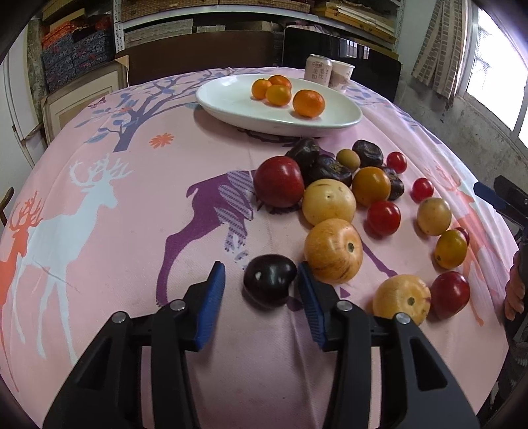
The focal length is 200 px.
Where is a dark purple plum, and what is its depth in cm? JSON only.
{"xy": [269, 280], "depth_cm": 10.8}
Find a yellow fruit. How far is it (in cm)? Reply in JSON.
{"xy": [333, 251], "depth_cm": 10.9}
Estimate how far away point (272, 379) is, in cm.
8.6
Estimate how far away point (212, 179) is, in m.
0.18
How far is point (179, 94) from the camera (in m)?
0.33
